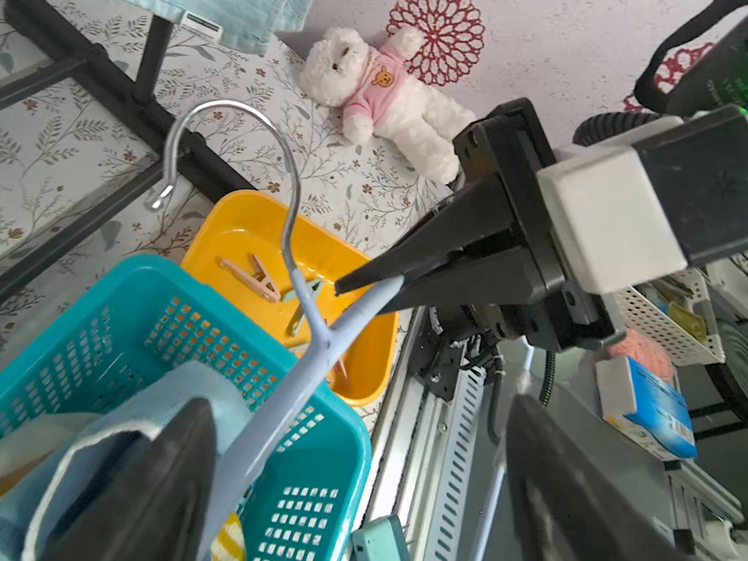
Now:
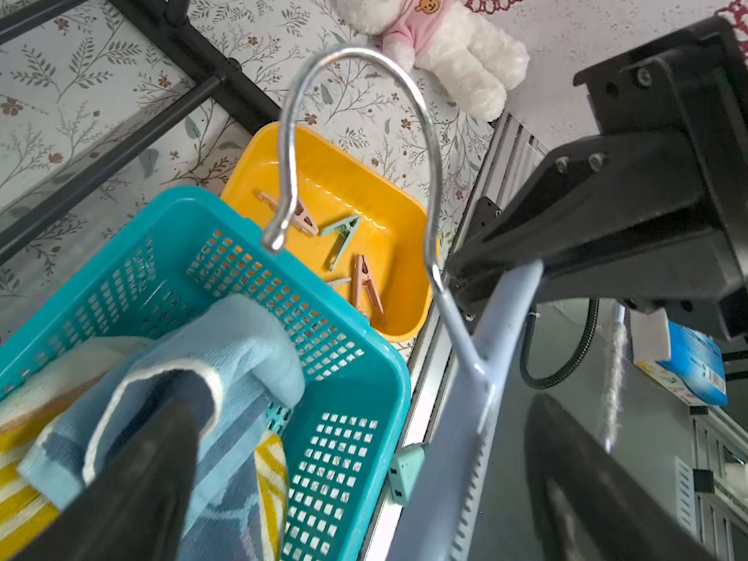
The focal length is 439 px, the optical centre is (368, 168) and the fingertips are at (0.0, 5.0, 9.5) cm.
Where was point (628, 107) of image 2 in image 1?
[476, 161]
